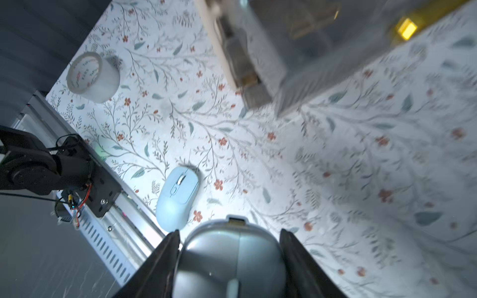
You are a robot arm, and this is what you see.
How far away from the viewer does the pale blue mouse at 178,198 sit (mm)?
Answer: 276 mm
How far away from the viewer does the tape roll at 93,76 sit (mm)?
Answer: 384 mm
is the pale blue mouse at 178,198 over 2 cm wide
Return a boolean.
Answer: True
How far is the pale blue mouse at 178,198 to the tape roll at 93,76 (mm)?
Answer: 342 mm
